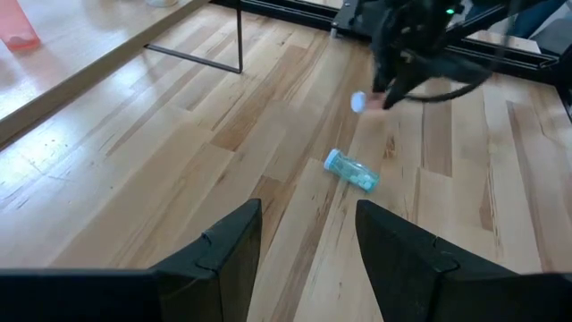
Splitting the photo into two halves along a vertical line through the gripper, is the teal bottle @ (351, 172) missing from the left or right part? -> left
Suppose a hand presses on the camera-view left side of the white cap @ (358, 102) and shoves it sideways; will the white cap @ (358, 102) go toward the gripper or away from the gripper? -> away from the gripper
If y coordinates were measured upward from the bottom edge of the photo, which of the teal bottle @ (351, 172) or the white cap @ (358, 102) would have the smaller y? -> the teal bottle
